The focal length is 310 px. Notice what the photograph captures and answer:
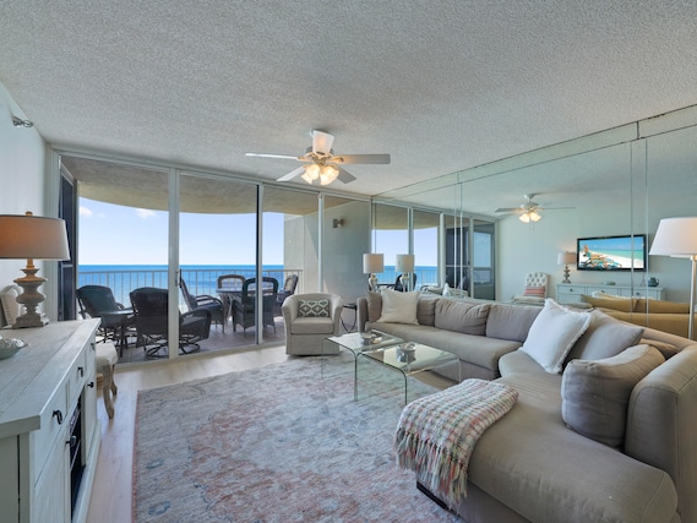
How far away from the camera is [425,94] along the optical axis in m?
2.29

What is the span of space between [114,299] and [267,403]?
245cm

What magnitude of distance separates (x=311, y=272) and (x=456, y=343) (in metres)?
2.95

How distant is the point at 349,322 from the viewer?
230 inches

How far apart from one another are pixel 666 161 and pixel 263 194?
14.8 ft

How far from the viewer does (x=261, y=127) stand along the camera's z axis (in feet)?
9.33

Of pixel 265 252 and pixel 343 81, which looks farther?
pixel 265 252

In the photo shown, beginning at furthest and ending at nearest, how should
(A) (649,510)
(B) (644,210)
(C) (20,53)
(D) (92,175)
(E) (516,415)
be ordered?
1. (D) (92,175)
2. (B) (644,210)
3. (C) (20,53)
4. (E) (516,415)
5. (A) (649,510)

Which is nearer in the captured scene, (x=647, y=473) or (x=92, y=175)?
(x=647, y=473)

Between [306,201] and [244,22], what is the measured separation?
359 cm

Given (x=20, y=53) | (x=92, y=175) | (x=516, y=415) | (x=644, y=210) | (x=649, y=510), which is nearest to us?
(x=649, y=510)

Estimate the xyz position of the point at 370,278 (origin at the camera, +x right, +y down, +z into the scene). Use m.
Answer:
(0.37, 0.29, 5.23)

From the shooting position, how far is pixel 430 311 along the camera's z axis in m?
3.94

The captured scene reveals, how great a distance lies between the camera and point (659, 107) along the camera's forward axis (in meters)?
2.49

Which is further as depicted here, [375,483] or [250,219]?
[250,219]

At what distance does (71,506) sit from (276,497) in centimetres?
89

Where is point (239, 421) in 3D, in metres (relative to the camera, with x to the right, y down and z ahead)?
(-0.82, 1.20, 2.33)

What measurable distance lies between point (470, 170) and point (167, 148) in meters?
3.66

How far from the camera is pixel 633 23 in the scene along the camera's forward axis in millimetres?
1604

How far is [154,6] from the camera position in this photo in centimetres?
151

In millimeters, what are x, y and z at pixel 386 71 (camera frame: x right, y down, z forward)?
(245, -1226, 2021)

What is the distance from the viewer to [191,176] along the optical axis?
160 inches

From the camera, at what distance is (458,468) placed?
1350mm
